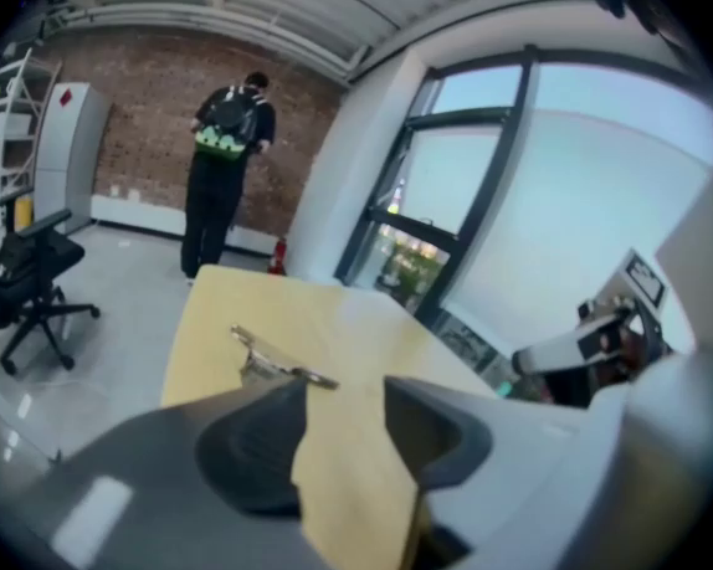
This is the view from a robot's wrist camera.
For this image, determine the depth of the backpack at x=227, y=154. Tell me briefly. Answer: 83.1 cm, roughly.
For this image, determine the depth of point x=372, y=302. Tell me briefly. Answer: 60.6 cm, roughly.
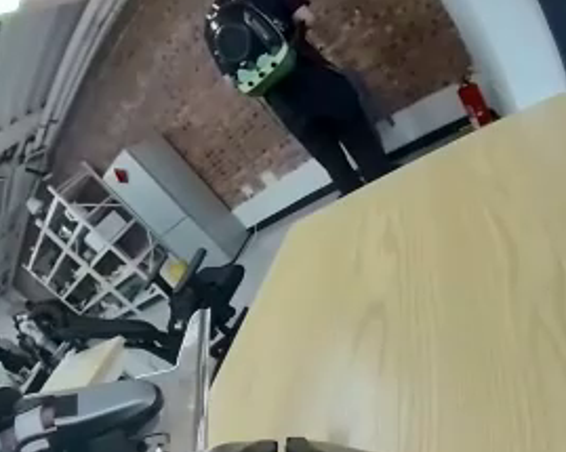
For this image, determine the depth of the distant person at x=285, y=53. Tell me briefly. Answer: 135.6 cm, roughly.
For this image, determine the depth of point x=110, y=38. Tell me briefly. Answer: 274.4 cm, roughly.
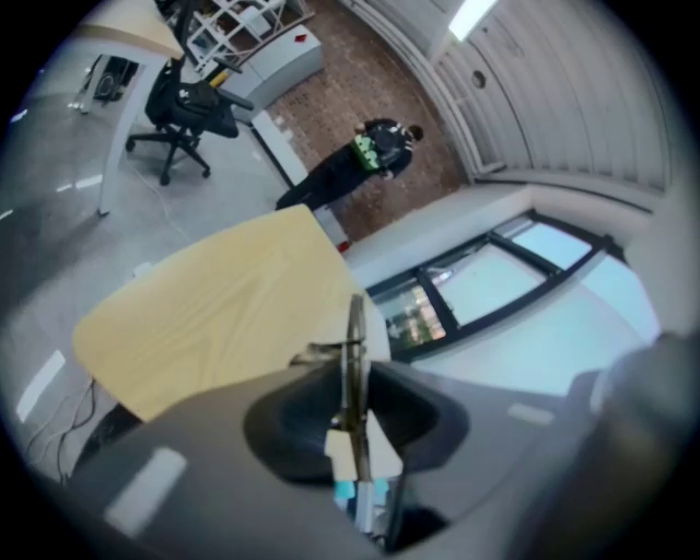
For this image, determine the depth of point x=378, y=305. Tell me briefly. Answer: 180.0 cm, roughly.
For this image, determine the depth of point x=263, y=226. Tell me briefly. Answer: 29.5 cm, roughly.
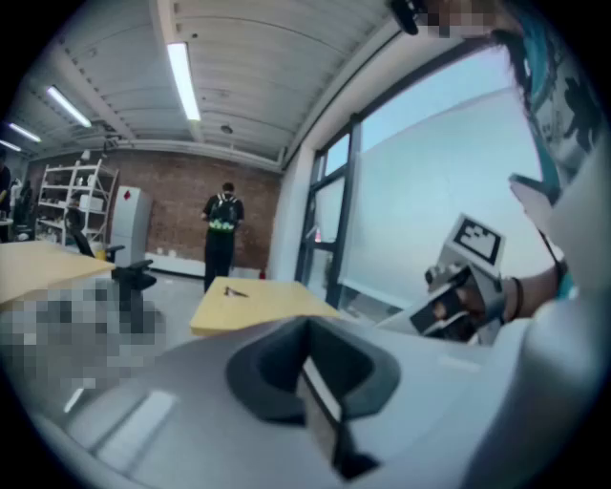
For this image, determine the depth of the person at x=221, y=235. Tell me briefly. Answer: 178.4 cm, roughly.
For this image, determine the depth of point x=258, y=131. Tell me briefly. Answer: 217.7 cm, roughly.
